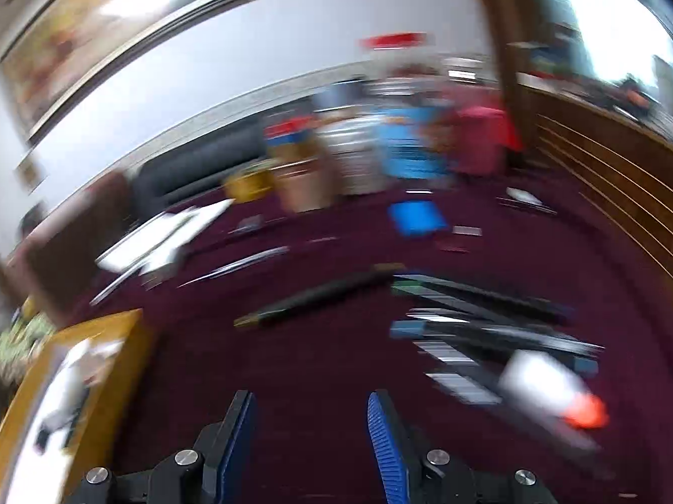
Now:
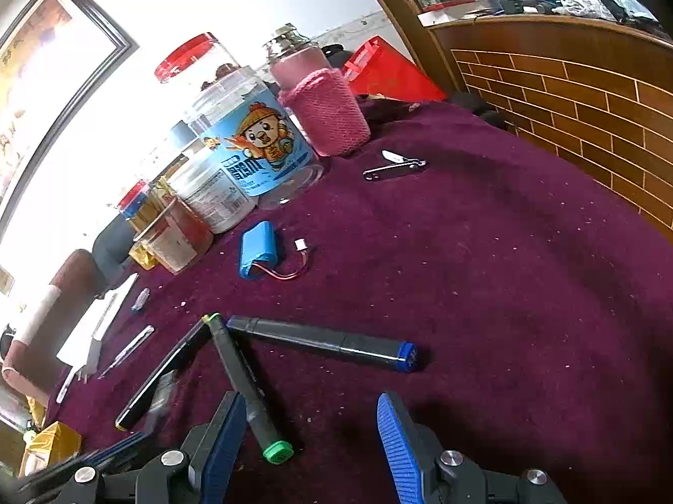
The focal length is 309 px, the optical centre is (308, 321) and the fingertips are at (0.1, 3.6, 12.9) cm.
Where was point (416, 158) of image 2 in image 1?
[549, 207]
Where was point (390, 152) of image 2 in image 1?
[518, 191]
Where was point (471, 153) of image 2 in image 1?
[586, 220]
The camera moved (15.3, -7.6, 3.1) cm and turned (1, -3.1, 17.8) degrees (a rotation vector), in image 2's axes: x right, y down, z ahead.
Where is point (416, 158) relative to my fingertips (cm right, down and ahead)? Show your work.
Match in image 1: (549, 207)
Lens distortion: too large to triangulate
Estimated depth ≈ 23.7 cm
Right of the camera ≈ 9.7 cm
Down from the camera ≈ -14.7 cm
From the fingertips = (right, down, depth) - fingertips = (9.7, -14.7, 23.7) - (0.1, 3.6, 12.9) = (9.6, -18.3, 10.8) cm
Between the fingers? no
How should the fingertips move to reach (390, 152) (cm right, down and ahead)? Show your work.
Match in image 1: (518, 191)
Lens distortion: too large to triangulate
Estimated depth ≈ 26.4 cm
Right of the camera ≈ 8.2 cm
Down from the camera ≈ -16.8 cm
From the fingertips = (right, down, depth) - fingertips = (8.2, -16.8, 26.4) - (0.1, 3.6, 12.9) = (8.1, -20.4, 13.5) cm
Between the fingers? no
